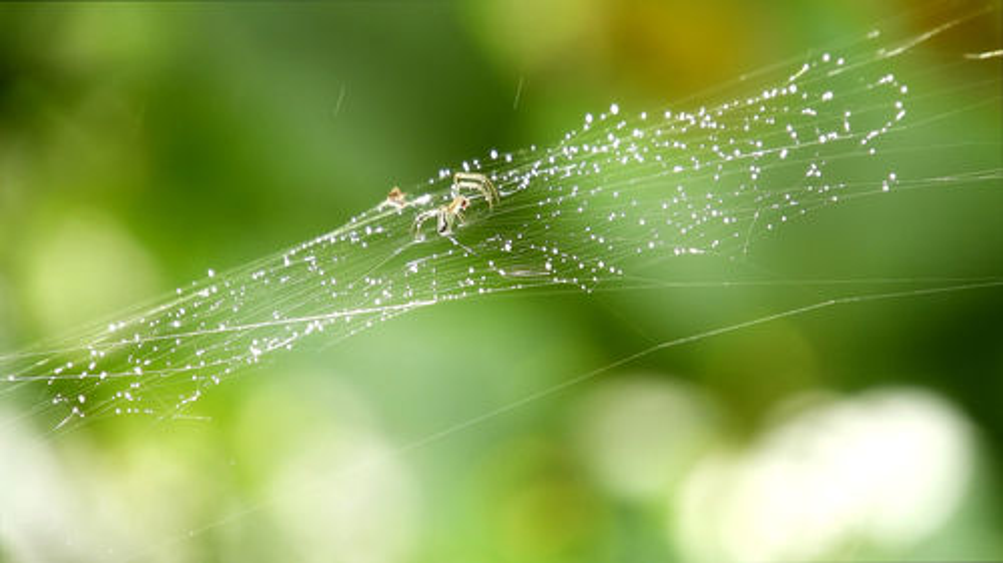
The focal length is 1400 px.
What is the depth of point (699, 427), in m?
0.174
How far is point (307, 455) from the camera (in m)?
0.178
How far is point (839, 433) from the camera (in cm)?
17.2
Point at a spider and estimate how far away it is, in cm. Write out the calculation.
Location: (458, 203)
Endpoints: (416, 235), (488, 179)
Apparent size = sqrt((488 - 416)^2 + (235 - 179)^2) = 91 px
Physical size: about 1.2 cm
Distance = focal length * physical size / apparent size = 1400 * 1.2 / 91 = 18.5 cm
